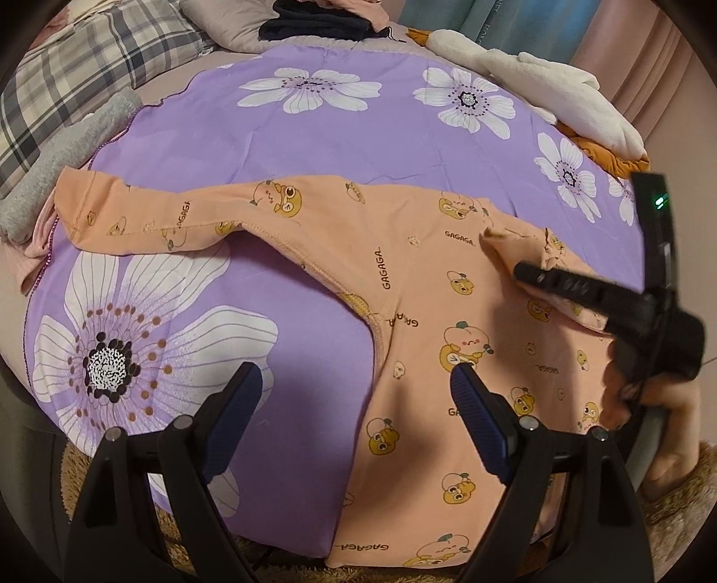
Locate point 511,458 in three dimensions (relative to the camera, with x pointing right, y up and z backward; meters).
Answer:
(0.045, -0.049, -0.062)

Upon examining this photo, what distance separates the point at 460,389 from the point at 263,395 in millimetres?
111

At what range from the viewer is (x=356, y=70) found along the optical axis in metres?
0.447

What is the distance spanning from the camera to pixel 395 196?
0.258m

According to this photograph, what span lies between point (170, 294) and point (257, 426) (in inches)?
4.30

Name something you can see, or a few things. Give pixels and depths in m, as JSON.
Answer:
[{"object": "purple sheet", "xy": [314, 143], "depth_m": 0.284}, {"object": "peach shirt", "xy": [449, 292], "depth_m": 0.217}]

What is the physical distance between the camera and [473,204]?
28.4cm

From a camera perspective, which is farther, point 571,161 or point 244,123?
point 571,161

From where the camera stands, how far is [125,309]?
0.147 m

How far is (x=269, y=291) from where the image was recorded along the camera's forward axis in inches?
7.25

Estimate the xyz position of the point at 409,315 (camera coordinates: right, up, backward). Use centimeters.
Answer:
(3.7, -1.6, -19.8)

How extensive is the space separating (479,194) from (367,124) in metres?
0.183

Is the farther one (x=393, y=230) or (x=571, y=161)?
(x=571, y=161)

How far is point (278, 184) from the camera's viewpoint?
226 mm

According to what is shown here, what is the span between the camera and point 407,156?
31.5cm

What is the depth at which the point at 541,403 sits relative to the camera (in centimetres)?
18.2

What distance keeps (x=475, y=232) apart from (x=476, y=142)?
254 millimetres

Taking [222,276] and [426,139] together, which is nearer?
[222,276]
